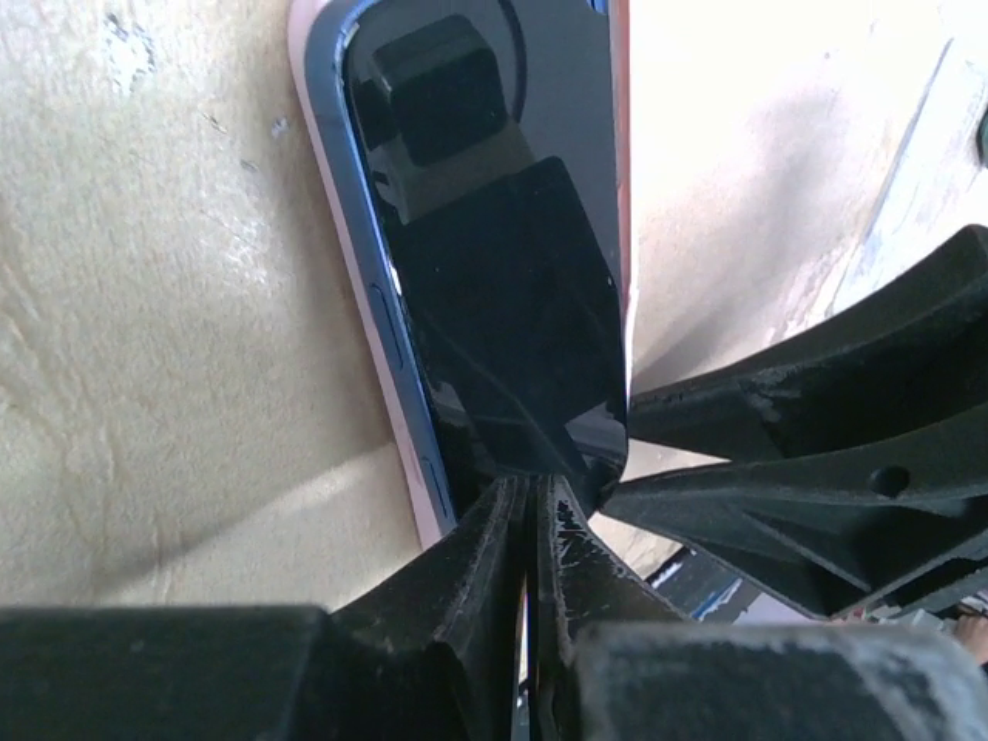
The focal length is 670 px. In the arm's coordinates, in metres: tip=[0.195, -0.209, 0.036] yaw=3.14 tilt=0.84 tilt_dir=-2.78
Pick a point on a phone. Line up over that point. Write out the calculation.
Phone: pixel (457, 88)
Going straight down, the gripper lands at: (481, 455)
Gap right in the image ~ 0.003 m
Gap up in the image ~ 0.081 m
Image right, in the arm's axes = (cos(yaw), sin(yaw)) = (cos(3.14), sin(3.14)) = (-1.000, 0.002)
Image up, in the arm's axes = (-sin(yaw), cos(yaw)) = (-0.002, -1.000)
Move = gap right * image right + gap up * image up = 0.003 * (-1.000, 0.002) + 0.081 * (-0.002, -1.000) = (-0.003, -0.081) m
Target = tip + move = (0.195, -0.209) + (-0.003, -0.081) = (0.192, -0.290) m
Distance to move = sqrt((-0.003)**2 + (-0.081)**2) = 0.081 m
Lined up to begin with (within 0.02 m)? 0.081 >= 0.02, so no
